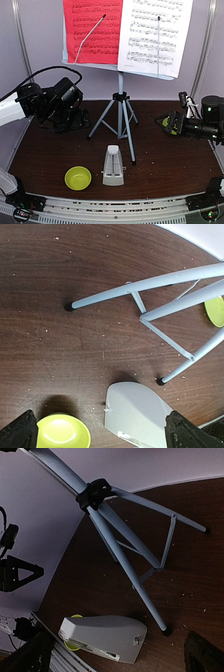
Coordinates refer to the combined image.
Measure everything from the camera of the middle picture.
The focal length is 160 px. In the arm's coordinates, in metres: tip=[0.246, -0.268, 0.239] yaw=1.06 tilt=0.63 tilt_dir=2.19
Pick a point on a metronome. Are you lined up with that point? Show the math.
Metronome: pixel (138, 410)
Where the gripper would land if lowered straight down: (68, 380)
Gap right in the picture ~ 0.103 m
Gap up in the picture ~ -0.042 m
Picture right, in the arm's axes = (cos(yaw), sin(yaw)) = (cos(1.06), sin(1.06)) = (0.489, 0.872)
Picture up, in the arm's axes = (-sin(yaw), cos(yaw)) = (-0.872, 0.489)
Move = gap right * picture right + gap up * picture up = 0.103 * (0.489, 0.872) + (-0.042) * (-0.872, 0.489) = (0.087, 0.069) m
New position = tip + move = (0.246, -0.268) + (0.087, 0.069) = (0.333, -0.199) m
Distance to move = sqrt(0.087**2 + 0.069**2) = 0.111 m
Lined up (within 0.02 m)? 0.111 >= 0.02, so no
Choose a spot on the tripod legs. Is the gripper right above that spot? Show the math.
Tripod legs: pixel (152, 287)
Where the gripper would land if lowered straight down: (68, 380)
Gap right in the picture ~ 0.082 m
Gap up in the picture ~ 0.132 m
Picture right, in the arm's axes = (cos(yaw), sin(yaw)) = (cos(1.06), sin(1.06)) = (0.489, 0.872)
Picture up, in the arm's axes = (-sin(yaw), cos(yaw)) = (-0.872, 0.489)
Move = gap right * picture right + gap up * picture up = 0.082 * (0.489, 0.872) + 0.132 * (-0.872, 0.489) = (-0.075, 0.136) m
New position = tip + move = (0.246, -0.268) + (-0.075, 0.136) = (0.171, -0.132) m
Distance to move = sqrt((-0.075)**2 + 0.136**2) = 0.155 m
Lined up (within 0.02 m)? 0.155 >= 0.02, so no
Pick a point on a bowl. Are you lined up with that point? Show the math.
Bowl: pixel (63, 434)
Where the gripper would land if lowered straight down: (68, 380)
Gap right in the picture ~ -0.012 m
Gap up in the picture ~ -0.120 m
Picture right, in the arm's axes = (cos(yaw), sin(yaw)) = (cos(1.06), sin(1.06)) = (0.489, 0.872)
Picture up, in the arm's axes = (-sin(yaw), cos(yaw)) = (-0.872, 0.489)
Move = gap right * picture right + gap up * picture up = -0.012 * (0.489, 0.872) + (-0.120) * (-0.872, 0.489) = (0.099, -0.069) m
New position = tip + move = (0.246, -0.268) + (0.099, -0.069) = (0.345, -0.337) m
Distance to move = sqrt(0.099**2 + (-0.069)**2) = 0.121 m
Lined up (within 0.02 m)? 0.121 >= 0.02, so no
